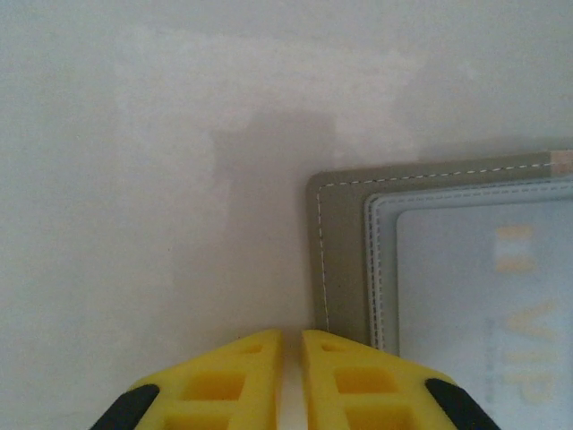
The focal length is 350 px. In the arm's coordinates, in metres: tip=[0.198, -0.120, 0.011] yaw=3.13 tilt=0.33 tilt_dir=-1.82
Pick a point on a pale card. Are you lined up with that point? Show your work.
Pale card: pixel (528, 331)
Spot straight below the gripper: (292, 345)
Gap right in the picture ≈ 0.062 m
Gap up in the picture ≈ 0.003 m
Picture right, in the arm's axes = (cos(yaw), sin(yaw)) = (cos(3.13), sin(3.13)) = (-1.000, 0.012)
Picture up, in the arm's axes = (-sin(yaw), cos(yaw)) = (-0.012, -1.000)
Move = gap right × picture right + gap up × picture up = 0.062 × (-1.000, 0.012) + 0.003 × (-0.012, -1.000) = (-0.062, -0.002) m
Goal = tip + move = (0.198, -0.120) + (-0.062, -0.002) = (0.136, -0.122) m
Length of the move = √((-0.062)² + (-0.002)²) = 0.062 m
Lined up (within 0.02 m)? 0.062 ≥ 0.02, so no
